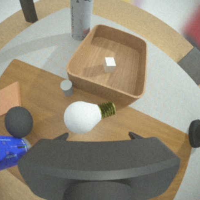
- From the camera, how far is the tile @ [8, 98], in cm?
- about 16.3 cm
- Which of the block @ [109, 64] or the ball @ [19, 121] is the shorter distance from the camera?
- the ball
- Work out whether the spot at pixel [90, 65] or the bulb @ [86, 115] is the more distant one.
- the spot at pixel [90, 65]
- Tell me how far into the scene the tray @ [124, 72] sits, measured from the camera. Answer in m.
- about 0.231 m
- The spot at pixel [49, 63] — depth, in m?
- about 0.215 m
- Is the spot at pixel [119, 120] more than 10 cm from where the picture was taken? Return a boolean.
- true
